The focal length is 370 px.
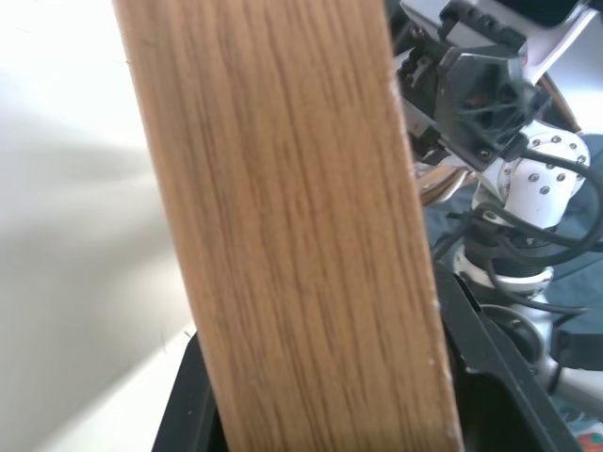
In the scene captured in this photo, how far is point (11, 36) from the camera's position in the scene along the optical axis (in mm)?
233

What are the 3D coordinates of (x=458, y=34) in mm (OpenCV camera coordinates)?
(58, -72, 136)

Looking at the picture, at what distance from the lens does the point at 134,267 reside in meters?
0.225

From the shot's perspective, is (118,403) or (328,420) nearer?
(328,420)

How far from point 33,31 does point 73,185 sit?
12.3 cm

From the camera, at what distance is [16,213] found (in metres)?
0.183

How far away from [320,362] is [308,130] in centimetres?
3.5

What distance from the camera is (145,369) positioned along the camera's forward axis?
0.199 m

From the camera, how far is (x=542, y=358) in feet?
0.974

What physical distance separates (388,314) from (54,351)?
0.565 feet

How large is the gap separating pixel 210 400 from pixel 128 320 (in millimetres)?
165

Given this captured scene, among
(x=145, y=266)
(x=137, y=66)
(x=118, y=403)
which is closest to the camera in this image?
(x=137, y=66)

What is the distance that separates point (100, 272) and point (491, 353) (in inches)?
7.98

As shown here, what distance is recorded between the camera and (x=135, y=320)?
20.8 centimetres

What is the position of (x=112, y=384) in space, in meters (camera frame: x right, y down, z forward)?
(-0.093, 0.077, 0.180)

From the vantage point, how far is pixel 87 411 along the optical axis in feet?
0.541

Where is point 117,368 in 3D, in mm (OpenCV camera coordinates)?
(-93, 72, 186)

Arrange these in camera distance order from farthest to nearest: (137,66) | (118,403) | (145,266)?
(145,266), (118,403), (137,66)

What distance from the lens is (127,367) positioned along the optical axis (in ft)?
0.625

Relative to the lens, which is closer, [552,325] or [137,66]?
[137,66]

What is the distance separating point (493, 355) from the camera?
64 mm

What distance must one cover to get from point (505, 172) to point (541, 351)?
157 millimetres

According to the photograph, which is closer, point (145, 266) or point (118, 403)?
point (118, 403)
